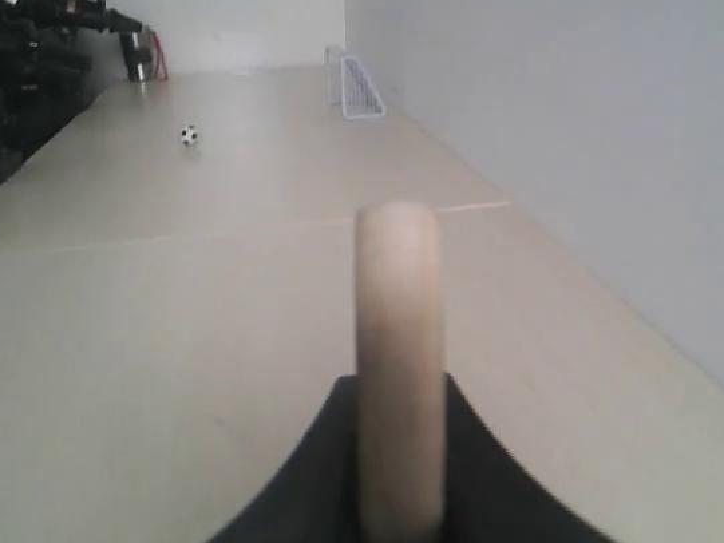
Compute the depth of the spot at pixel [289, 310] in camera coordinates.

61.5 cm

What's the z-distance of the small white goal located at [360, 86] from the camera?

138.4 cm

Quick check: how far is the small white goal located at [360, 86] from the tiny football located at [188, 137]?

38.6 cm

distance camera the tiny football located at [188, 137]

121.7 cm

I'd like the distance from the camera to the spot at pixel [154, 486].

42.0 cm

